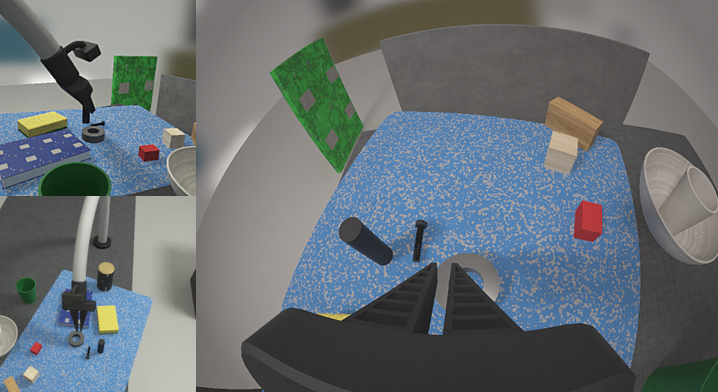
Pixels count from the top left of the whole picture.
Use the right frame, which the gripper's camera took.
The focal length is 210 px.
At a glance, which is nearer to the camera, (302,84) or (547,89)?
(547,89)

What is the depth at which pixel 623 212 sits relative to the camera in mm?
209

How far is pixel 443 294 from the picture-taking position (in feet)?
0.566

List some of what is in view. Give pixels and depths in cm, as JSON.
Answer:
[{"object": "block", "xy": [588, 221], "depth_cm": 18.6}, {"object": "cube", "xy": [561, 153], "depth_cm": 22.8}, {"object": "bolt", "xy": [418, 240], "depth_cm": 21.5}, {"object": "cup", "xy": [683, 202], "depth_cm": 13.5}, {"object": "cylinder", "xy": [365, 241], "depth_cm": 16.5}, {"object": "bowl", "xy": [661, 186], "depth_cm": 20.6}]

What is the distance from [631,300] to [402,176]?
327 millimetres

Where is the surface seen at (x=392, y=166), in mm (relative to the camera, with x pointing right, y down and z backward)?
(-95, -44, -293)

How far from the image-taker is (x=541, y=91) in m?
0.515

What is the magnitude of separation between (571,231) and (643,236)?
4.38 inches

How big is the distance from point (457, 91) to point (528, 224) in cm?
46.1

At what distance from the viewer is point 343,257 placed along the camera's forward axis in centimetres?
22.1

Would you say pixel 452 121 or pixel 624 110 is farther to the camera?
pixel 624 110

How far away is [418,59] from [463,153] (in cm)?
35.2

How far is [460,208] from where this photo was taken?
0.241m

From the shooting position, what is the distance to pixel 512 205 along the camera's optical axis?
0.773ft

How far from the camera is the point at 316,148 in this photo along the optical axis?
1.723 metres

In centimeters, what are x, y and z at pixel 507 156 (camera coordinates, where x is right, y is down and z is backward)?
(7.0, -5.4, -27.8)

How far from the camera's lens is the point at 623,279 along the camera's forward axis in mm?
165

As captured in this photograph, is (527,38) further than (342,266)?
Yes
